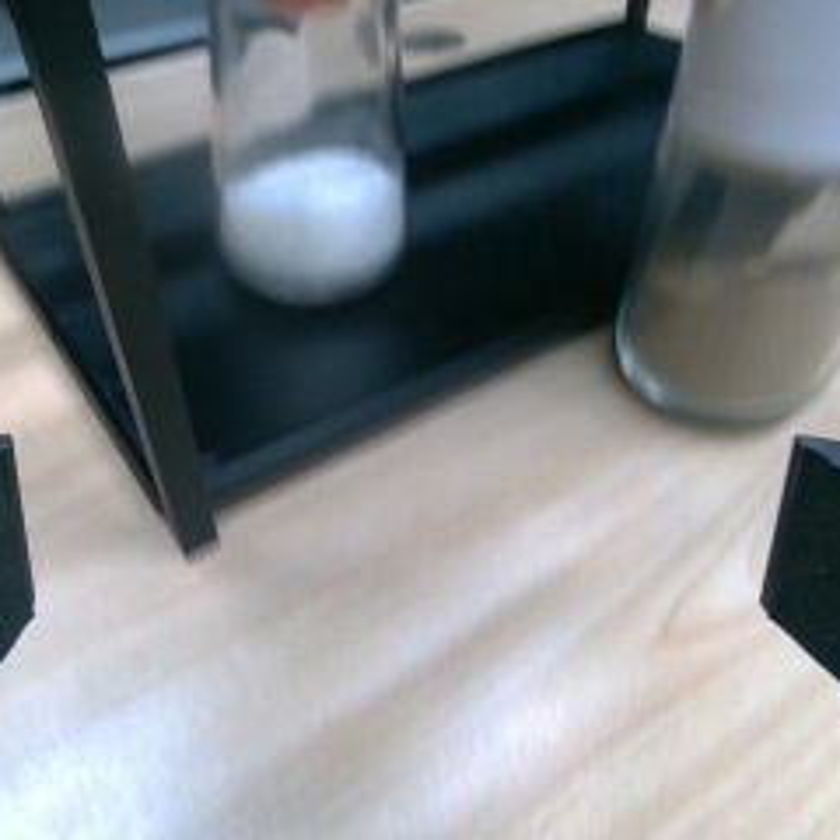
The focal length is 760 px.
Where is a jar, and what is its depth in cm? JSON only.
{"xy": [306, 61], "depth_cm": 20.5}
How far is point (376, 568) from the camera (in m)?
0.192
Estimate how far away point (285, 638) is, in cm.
17.9
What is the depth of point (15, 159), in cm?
39.0
